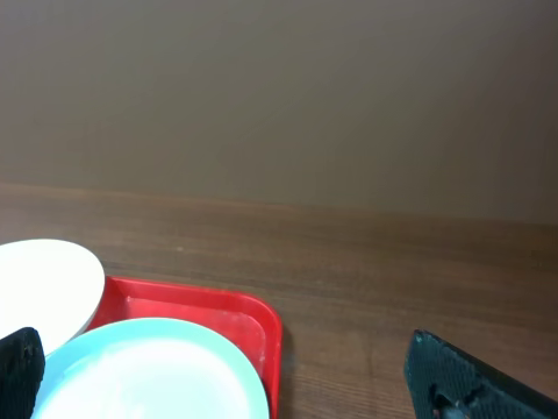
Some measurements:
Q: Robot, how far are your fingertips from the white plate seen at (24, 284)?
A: The fingertips are 38.1 cm from the white plate seen at (24, 284).
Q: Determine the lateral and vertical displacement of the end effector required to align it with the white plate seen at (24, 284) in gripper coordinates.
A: The in-plane displacement from the gripper axis to the white plate seen at (24, 284) amounts to 21.7 cm to the left and 17.2 cm down.
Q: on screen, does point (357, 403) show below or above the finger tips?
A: Point (357, 403) appears below the finger tips in the picture.
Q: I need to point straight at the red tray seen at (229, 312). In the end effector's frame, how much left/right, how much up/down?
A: Aligning the claw with the red tray seen at (229, 312) in the gripper's own frame takes 0.4 cm to the right and 18.2 cm down.
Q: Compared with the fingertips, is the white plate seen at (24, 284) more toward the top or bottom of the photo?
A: The white plate seen at (24, 284) is nearer the top of the photo than the fingertips.
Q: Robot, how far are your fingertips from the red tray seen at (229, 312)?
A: The fingertips are 29.4 cm from the red tray seen at (229, 312).
